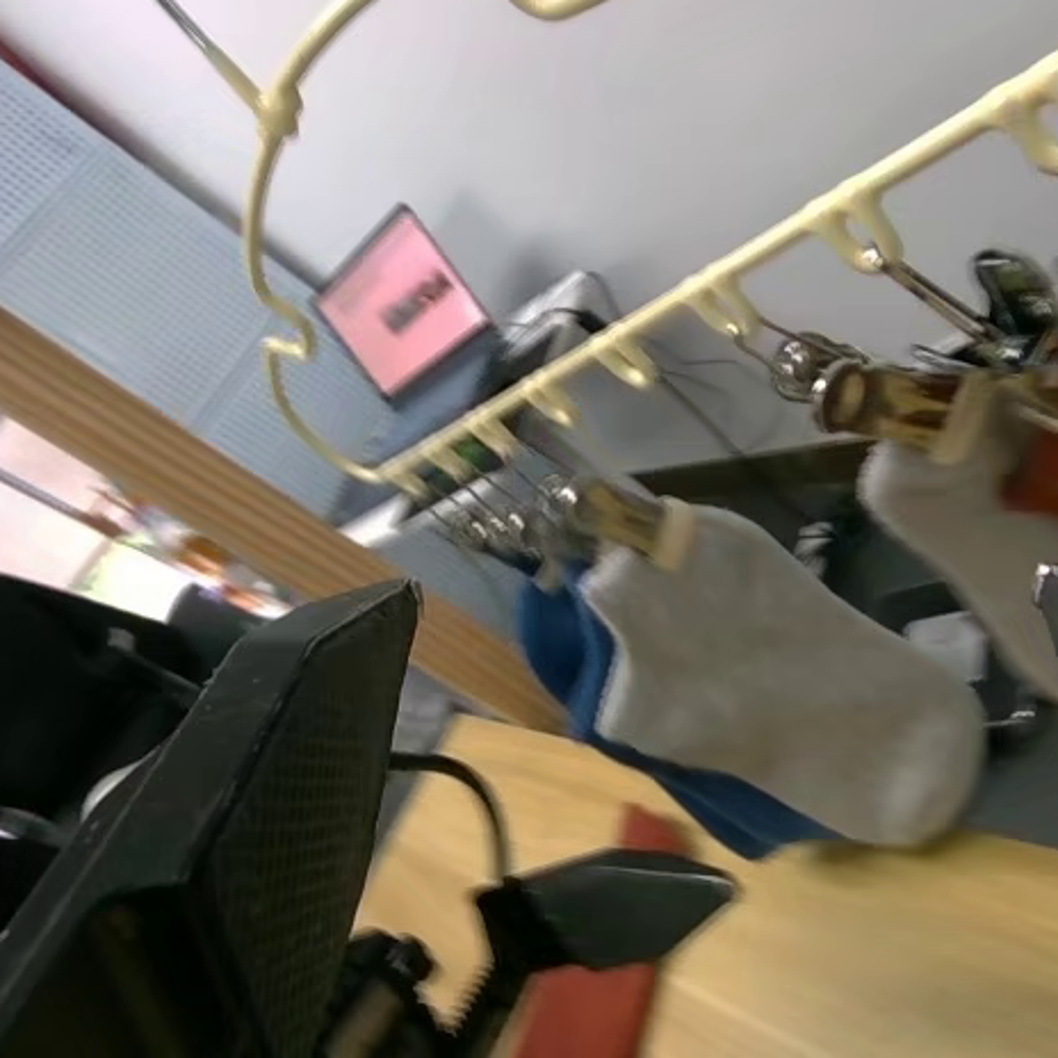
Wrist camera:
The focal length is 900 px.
the pale grey sock at (749, 676) - width: 7.8 centimetres
